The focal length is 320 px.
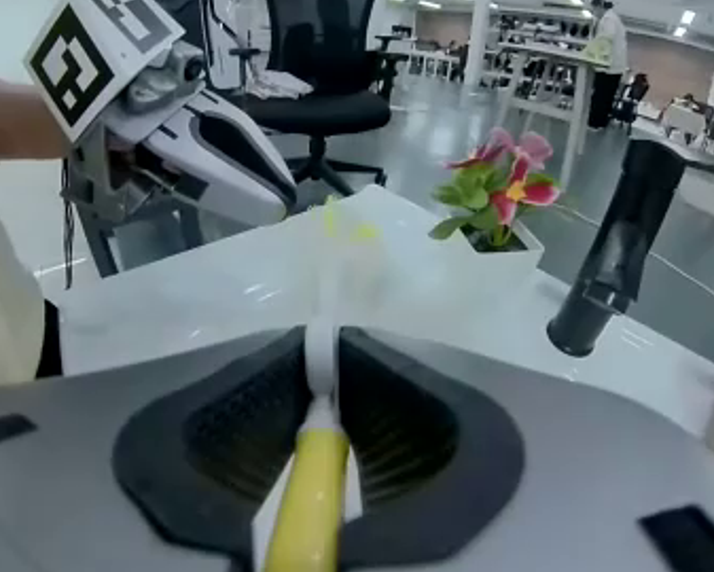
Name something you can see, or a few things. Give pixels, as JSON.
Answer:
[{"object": "brush", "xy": [299, 513]}]

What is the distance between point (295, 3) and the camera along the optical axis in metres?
0.95

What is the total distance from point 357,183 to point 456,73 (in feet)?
14.32

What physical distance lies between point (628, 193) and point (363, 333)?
20.3cm

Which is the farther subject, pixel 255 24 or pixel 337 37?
pixel 255 24

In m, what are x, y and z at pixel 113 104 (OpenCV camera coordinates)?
(-0.137, -0.090, 0.128)

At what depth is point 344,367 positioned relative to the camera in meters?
0.11

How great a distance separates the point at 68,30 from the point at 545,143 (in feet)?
1.09

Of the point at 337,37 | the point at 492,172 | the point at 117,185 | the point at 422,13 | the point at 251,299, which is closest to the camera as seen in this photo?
the point at 117,185

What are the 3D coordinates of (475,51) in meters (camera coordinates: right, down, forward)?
(1.972, -3.480, 3.916)

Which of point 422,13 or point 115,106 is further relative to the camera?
point 422,13

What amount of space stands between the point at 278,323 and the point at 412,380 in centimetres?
20.2

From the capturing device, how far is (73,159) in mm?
146

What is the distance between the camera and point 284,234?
1.169 feet

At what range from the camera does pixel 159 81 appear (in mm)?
144

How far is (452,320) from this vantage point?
290 millimetres

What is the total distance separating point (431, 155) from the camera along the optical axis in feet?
6.35

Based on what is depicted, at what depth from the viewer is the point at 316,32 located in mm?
1032
